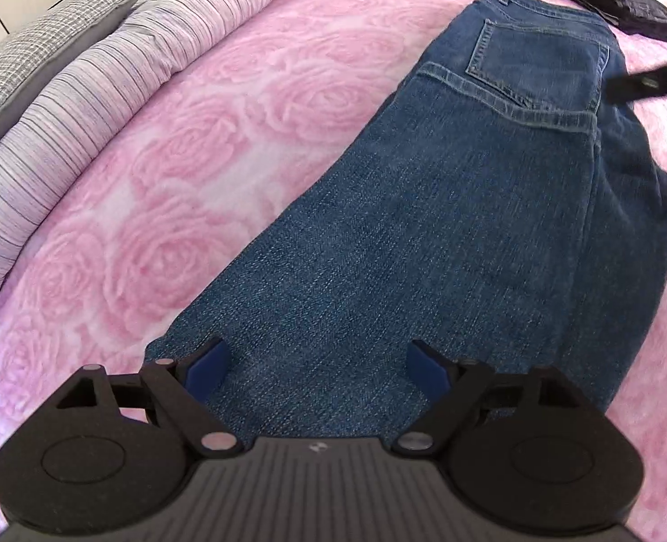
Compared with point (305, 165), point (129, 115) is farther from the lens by two inches.
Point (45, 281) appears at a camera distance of nine inches.
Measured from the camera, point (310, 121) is eleven inches away.
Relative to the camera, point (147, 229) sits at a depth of ten inches.
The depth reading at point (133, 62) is eleven inches.
